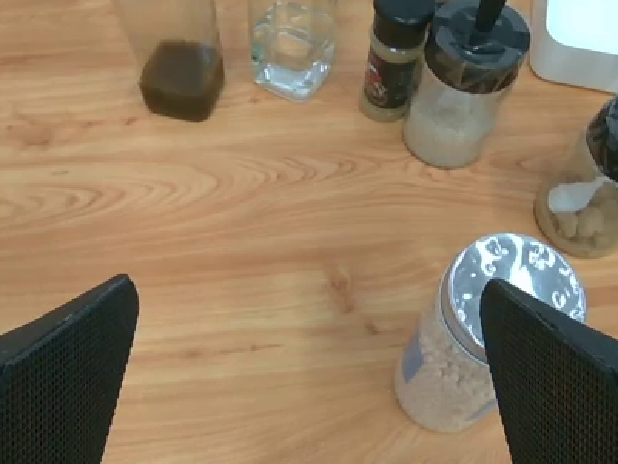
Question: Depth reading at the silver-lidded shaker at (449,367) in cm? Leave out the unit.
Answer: 27.1

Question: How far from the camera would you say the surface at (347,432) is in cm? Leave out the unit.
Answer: 36.1

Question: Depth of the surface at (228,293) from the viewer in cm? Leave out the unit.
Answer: 39.9

